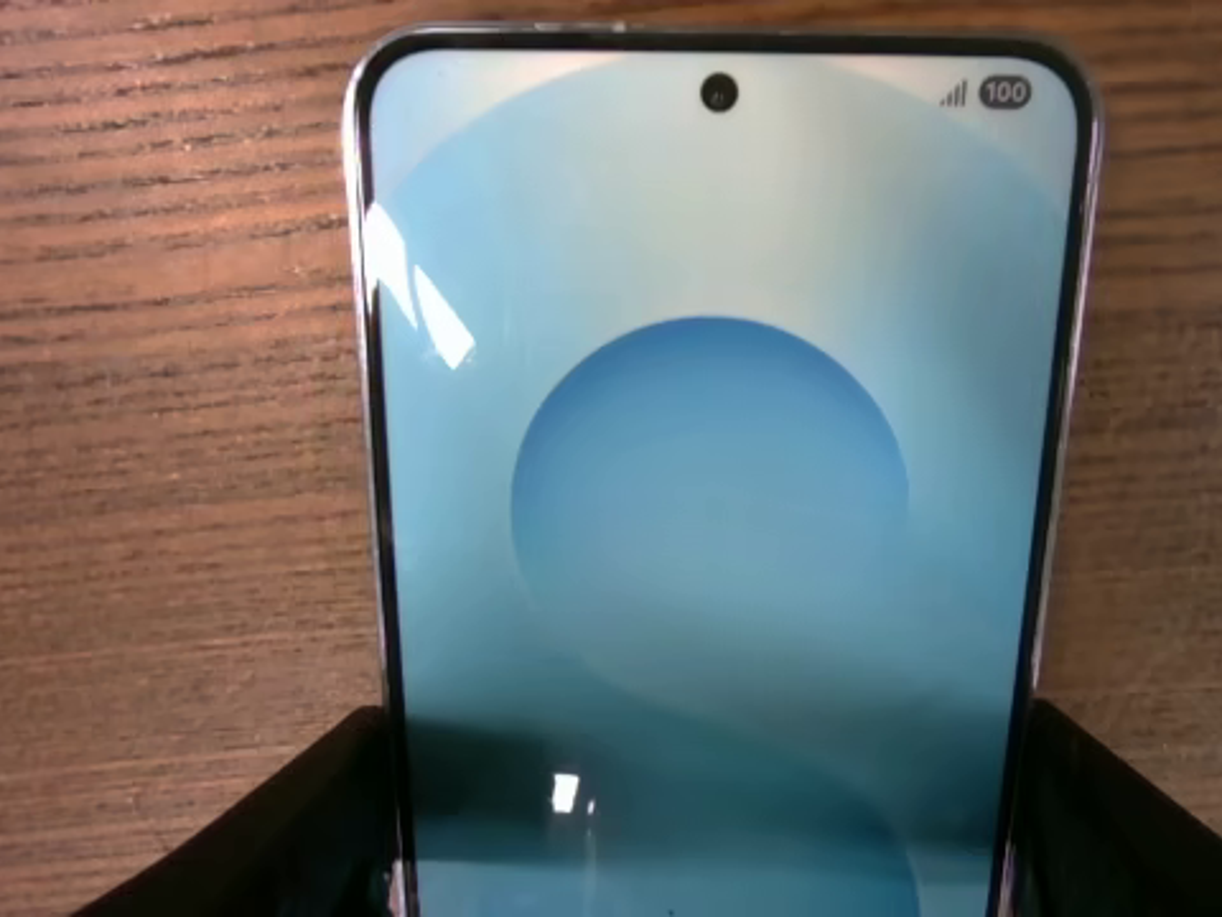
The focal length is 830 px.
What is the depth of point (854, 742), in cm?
8.9
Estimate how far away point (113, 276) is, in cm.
8.7
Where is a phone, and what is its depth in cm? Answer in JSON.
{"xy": [721, 240], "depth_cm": 7.8}
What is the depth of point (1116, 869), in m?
0.066
